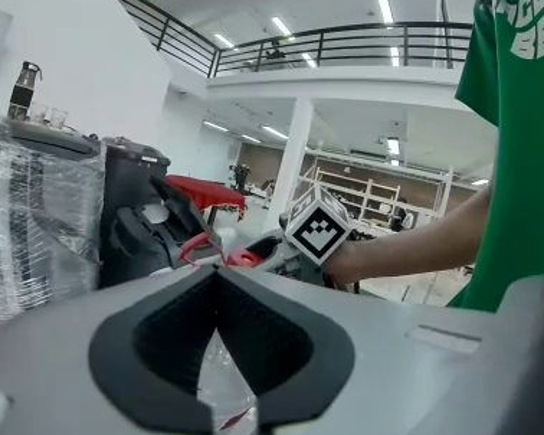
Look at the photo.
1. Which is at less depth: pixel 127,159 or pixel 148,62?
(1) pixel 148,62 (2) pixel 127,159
2
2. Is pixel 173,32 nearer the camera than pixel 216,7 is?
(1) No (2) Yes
2
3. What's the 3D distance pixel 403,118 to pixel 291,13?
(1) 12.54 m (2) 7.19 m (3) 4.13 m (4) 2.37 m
3
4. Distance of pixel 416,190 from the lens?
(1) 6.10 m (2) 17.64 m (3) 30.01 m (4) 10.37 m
1
